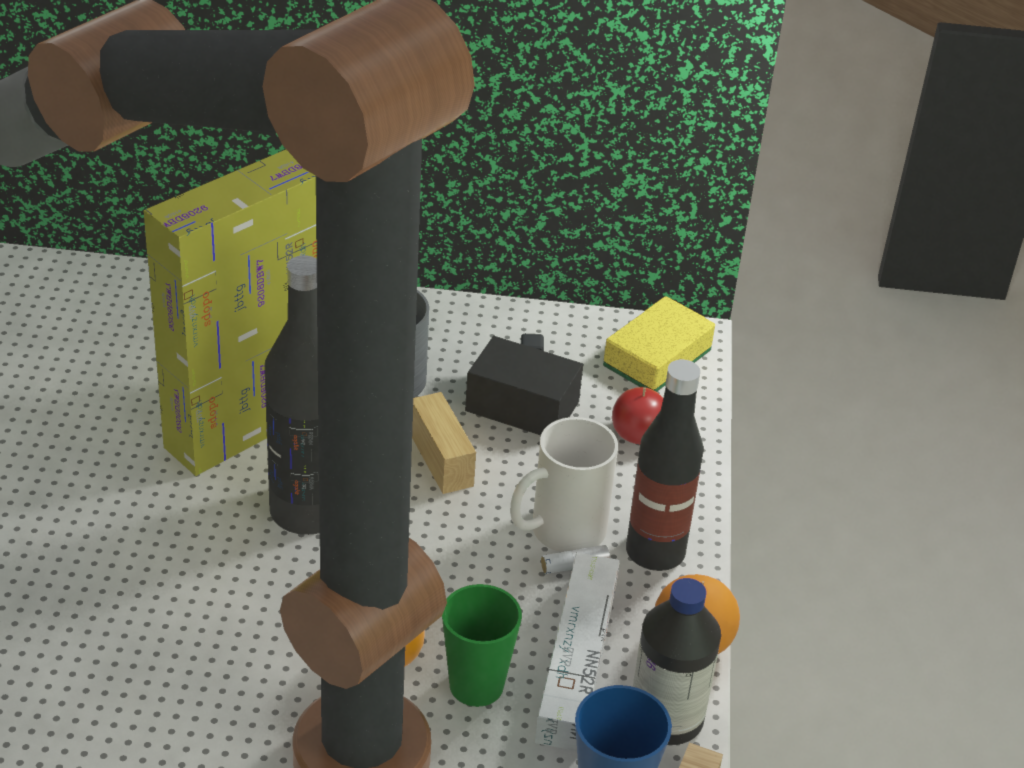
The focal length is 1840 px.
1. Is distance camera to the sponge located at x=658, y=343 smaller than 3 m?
yep
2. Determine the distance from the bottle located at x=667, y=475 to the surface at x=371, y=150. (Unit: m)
0.68 m
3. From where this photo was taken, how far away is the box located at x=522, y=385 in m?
1.91 m
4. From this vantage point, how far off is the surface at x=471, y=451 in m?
1.84 m
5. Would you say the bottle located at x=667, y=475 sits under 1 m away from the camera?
nope
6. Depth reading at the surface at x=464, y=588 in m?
1.63 m
